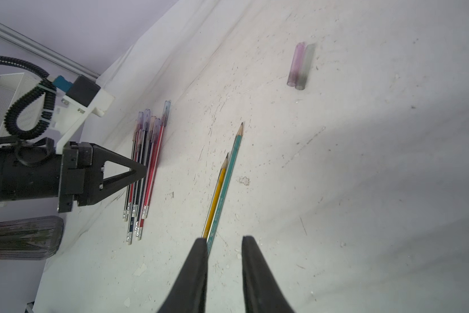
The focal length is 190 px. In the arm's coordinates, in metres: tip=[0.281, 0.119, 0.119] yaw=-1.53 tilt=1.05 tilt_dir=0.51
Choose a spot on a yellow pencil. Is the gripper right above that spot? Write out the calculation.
Yellow pencil: at (224, 165)
Spot straight below the gripper: (296, 241)
Offset right in the picture ≈ -0.076 m
Offset up in the picture ≈ 0.076 m
Picture right, in the arm's axes = (cos(yaw), sin(yaw)) = (cos(-1.53), sin(-1.53)) = (0.041, -0.999)
Picture up, in the arm's axes = (-sin(yaw), cos(yaw)) = (0.999, 0.041)
Move = offset right × picture right + offset up × picture up = -0.076 × (0.041, -0.999) + 0.076 × (0.999, 0.041) = (0.073, 0.079) m
New position = tip + move = (0.281, 0.119) + (0.073, 0.079) = (0.354, 0.198) m
Distance to move = √(0.073² + 0.079²) = 0.108 m
Lined up (within 0.02 m)? 0.108 ≥ 0.02, so no
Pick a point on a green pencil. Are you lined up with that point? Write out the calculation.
Green pencil: at (239, 133)
Spot straight below the gripper: (296, 241)
Offset right in the picture ≈ -0.051 m
Offset up in the picture ≈ 0.110 m
Picture right, in the arm's axes = (cos(yaw), sin(yaw)) = (cos(-1.53), sin(-1.53)) = (0.041, -0.999)
Picture up, in the arm's axes = (-sin(yaw), cos(yaw)) = (0.999, 0.041)
Move = offset right × picture right + offset up × picture up = -0.051 × (0.041, -0.999) + 0.110 × (0.999, 0.041) = (0.108, 0.055) m
New position = tip + move = (0.281, 0.119) + (0.108, 0.055) = (0.389, 0.174) m
Distance to move = √(0.108² + 0.055²) = 0.121 m
Lined up (within 0.02 m)? 0.121 ≥ 0.02, so no
